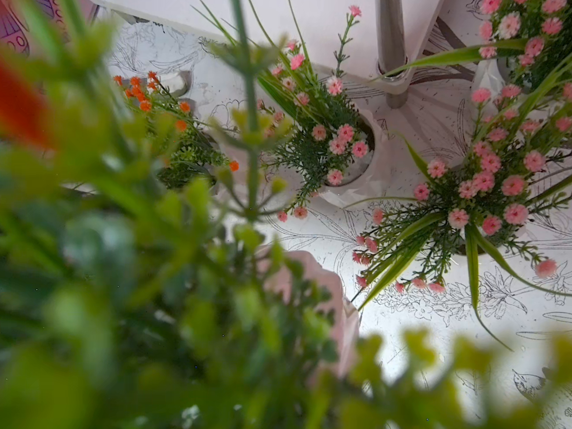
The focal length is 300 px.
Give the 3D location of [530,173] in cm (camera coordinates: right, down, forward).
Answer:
(13.7, -2.2, 15.0)

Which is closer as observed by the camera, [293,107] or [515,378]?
[293,107]

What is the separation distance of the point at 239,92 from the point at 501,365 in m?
0.441

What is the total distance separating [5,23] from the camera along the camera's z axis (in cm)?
57.5

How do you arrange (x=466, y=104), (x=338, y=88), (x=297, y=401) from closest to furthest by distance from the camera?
1. (x=297, y=401)
2. (x=338, y=88)
3. (x=466, y=104)

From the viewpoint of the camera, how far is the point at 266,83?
24.2 cm

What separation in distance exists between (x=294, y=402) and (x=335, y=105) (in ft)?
0.599

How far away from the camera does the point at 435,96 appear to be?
318mm

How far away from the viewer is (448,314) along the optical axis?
0.940ft

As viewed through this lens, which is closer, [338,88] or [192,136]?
[338,88]

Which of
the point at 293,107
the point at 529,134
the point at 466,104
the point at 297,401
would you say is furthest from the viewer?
the point at 466,104

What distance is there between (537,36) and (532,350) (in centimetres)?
25.5

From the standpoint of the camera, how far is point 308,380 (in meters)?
0.080

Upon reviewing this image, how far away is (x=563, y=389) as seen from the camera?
237 millimetres

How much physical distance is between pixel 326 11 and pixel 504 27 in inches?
8.32

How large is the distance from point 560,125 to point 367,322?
0.245m

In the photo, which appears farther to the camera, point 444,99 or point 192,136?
point 444,99

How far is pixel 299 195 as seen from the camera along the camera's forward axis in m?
0.244

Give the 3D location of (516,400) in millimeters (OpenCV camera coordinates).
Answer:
(222, 168, 251)

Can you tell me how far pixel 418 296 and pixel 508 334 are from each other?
0.299 ft

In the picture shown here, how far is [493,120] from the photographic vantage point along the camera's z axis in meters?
0.160

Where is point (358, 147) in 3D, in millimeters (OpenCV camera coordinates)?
(49, -42, 194)

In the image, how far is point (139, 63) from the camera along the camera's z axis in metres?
0.525
